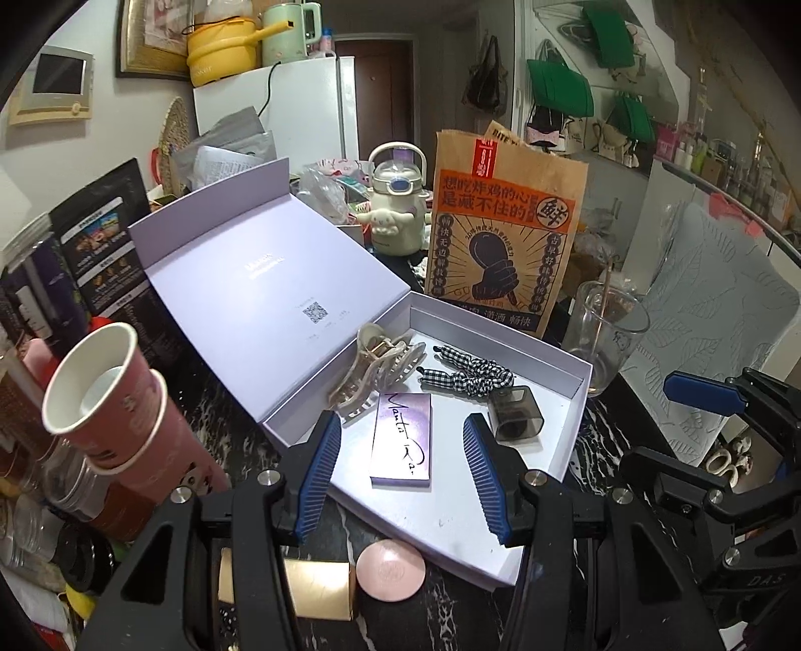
For the round pink compact at 390,570 versus the lavender box at 401,439 in the camera frame, the vertical direction is down.
Pushing the lavender box at 401,439 to the round pink compact at 390,570 moves it, in depth from the camera, closer
